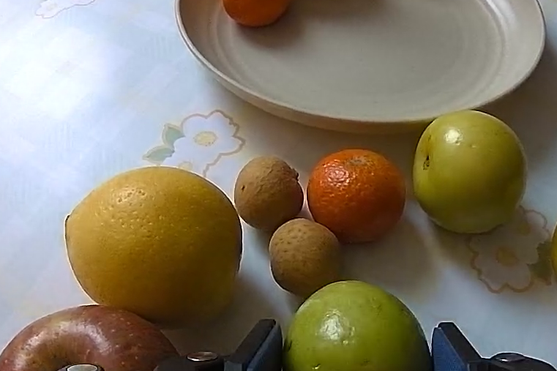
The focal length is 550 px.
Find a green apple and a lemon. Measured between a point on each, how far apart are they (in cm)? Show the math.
Green apple: pixel (471, 162), depth ≈ 19.7 cm
Lemon: pixel (154, 241), depth ≈ 15.6 cm
Gap across the image ≈ 10.6 cm
Depth gap = 19.7 − 15.6 = 4.1 cm
Distance = √(gap across the image² + depth gap²) = √(10.6² + 4.1²) = 11.4 cm
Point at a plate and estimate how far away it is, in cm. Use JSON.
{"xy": [369, 50], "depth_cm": 28.0}
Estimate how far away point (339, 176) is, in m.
0.202
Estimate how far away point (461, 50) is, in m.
0.286
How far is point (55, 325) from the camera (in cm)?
13.5
